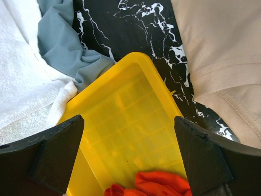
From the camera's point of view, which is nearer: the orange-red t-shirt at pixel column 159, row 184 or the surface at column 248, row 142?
The surface at column 248, row 142
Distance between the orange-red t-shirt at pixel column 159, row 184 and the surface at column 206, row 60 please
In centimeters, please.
About 18.6 cm
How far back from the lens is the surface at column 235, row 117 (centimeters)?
About 19.0 cm
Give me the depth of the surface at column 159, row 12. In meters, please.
About 0.215 m
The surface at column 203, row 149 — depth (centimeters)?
About 9.2 cm
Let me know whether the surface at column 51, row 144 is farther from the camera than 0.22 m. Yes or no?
No
